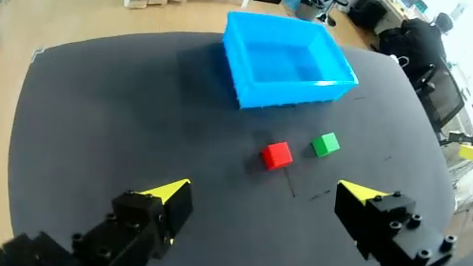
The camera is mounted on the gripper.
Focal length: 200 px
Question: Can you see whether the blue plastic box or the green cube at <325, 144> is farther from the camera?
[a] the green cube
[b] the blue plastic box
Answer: [b]

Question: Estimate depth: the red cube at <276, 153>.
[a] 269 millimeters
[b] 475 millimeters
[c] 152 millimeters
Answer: [a]

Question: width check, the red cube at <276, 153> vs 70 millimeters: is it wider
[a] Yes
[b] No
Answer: [b]

